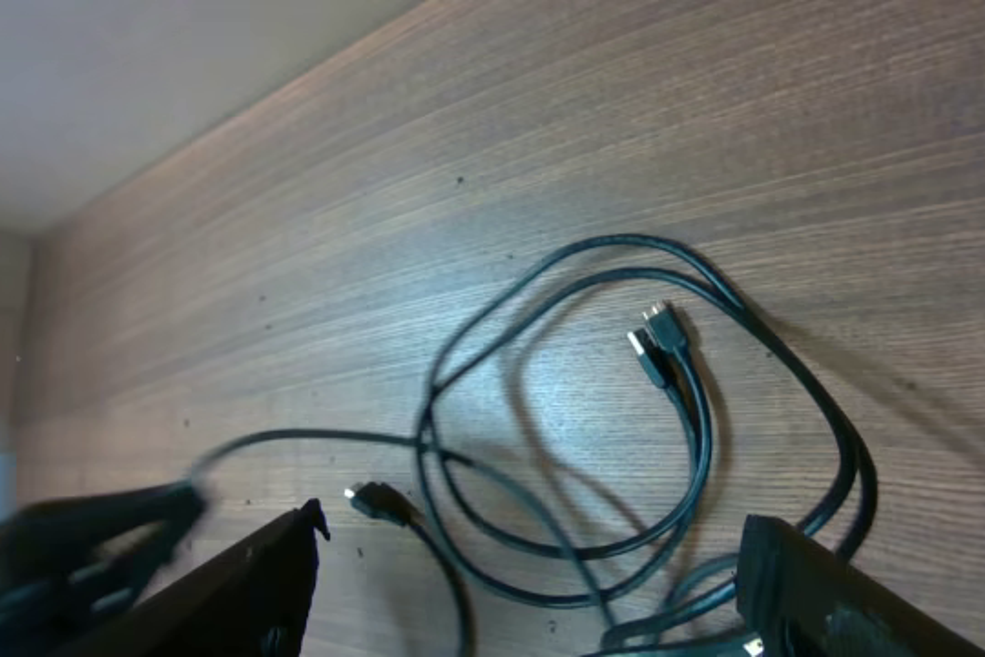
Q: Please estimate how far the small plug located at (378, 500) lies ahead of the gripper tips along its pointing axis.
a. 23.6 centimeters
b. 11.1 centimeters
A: a. 23.6 centimeters
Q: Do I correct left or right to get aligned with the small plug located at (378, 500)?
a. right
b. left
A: b. left
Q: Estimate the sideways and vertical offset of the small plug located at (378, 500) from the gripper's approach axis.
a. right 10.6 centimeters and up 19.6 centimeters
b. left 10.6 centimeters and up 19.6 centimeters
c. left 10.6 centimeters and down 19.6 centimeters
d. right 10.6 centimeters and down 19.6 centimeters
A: c. left 10.6 centimeters and down 19.6 centimeters
